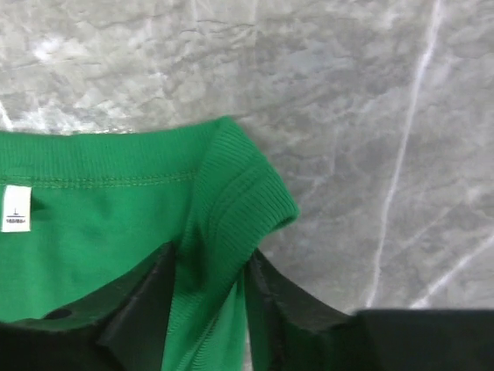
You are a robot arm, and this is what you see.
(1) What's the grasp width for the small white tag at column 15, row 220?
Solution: 1.1 cm
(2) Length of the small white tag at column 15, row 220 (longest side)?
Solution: 1.8 cm
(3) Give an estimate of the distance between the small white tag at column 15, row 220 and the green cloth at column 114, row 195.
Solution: 4.1 cm
